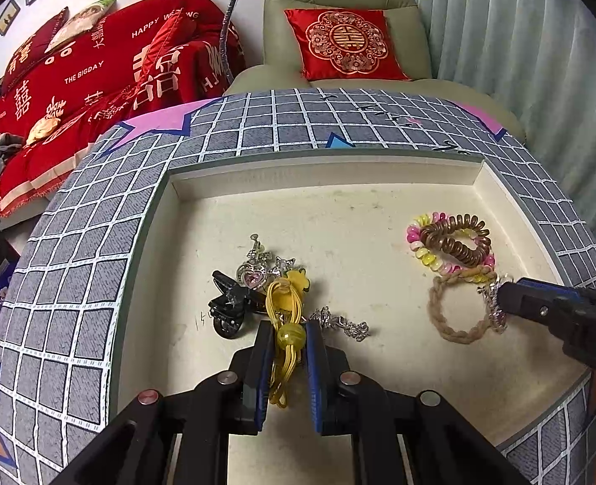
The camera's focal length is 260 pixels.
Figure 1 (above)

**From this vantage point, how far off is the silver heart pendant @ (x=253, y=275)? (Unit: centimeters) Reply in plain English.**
Somewhere near 14.8 cm.

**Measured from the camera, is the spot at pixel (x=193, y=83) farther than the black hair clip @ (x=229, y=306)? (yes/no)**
Yes

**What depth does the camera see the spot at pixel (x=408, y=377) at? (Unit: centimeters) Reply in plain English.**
It's about 11.4 cm away.

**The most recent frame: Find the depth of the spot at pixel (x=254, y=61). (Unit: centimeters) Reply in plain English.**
Close to 121.2 cm.

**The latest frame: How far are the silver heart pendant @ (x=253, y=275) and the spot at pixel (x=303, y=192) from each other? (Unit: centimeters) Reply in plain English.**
I get 8.6 cm.

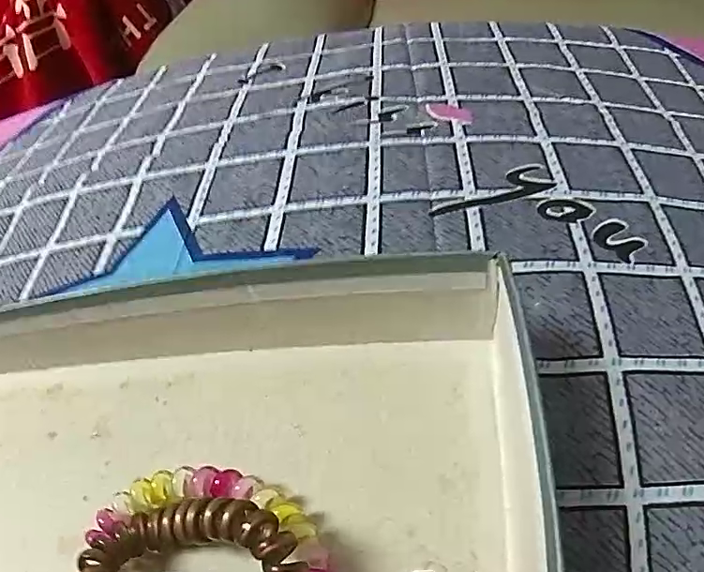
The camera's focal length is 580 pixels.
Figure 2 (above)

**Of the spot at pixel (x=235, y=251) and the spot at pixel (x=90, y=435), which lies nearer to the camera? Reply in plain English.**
The spot at pixel (x=90, y=435) sits closer.

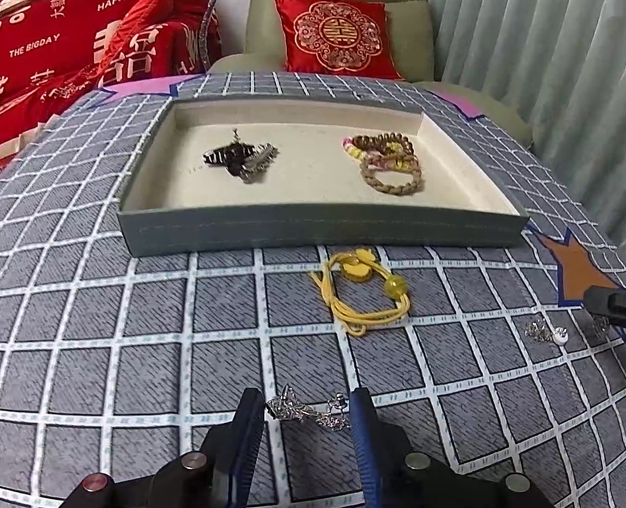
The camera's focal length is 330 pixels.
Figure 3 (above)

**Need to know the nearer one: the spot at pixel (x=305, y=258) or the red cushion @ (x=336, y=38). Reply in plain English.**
Pretty sure it's the spot at pixel (x=305, y=258).

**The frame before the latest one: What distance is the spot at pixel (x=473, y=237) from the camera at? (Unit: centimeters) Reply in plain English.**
Approximately 21.3 cm.

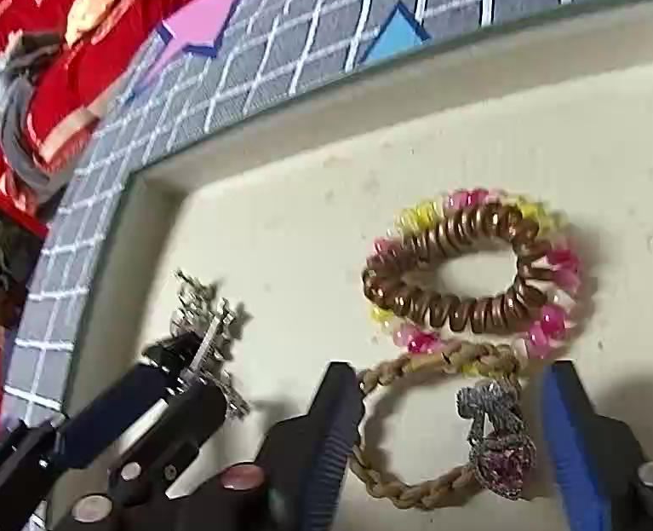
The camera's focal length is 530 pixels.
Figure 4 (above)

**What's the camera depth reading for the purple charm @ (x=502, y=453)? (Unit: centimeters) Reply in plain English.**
I'd estimate 12.7 cm.

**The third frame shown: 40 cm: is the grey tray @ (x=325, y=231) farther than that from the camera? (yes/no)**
No

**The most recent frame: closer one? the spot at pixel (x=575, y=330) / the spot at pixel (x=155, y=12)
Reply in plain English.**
The spot at pixel (x=575, y=330), I think.

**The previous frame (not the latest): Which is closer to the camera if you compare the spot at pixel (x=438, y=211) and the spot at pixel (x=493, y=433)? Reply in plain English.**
The spot at pixel (x=493, y=433) is in front.

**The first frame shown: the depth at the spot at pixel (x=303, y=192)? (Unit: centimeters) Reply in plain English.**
It's roughly 20.3 cm from the lens.

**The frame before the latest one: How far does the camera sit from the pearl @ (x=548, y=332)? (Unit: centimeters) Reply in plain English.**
Roughly 18.9 cm from the viewpoint.

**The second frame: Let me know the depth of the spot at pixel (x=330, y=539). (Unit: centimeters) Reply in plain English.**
Roughly 13.7 cm from the viewpoint.

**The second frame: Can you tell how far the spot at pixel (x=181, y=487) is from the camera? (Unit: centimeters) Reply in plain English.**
Close to 14.5 cm.

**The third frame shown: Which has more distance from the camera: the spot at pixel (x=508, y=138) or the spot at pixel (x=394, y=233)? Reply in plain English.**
I think the spot at pixel (x=508, y=138).

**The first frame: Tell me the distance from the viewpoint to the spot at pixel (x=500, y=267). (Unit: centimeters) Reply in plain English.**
Roughly 15.7 cm from the viewpoint.

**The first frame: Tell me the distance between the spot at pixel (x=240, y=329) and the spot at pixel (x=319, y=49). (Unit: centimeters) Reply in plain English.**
Roughly 97.7 cm.

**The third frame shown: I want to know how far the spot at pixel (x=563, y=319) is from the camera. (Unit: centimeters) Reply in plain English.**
Its depth is about 20.1 cm.

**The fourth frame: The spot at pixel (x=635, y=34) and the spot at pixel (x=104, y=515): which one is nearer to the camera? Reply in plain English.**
The spot at pixel (x=104, y=515) is closest.

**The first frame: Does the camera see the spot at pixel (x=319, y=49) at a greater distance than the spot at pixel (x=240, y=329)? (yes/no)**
Yes

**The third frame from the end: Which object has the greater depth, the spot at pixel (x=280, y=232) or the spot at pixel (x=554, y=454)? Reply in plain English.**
The spot at pixel (x=280, y=232) is the more distant one.

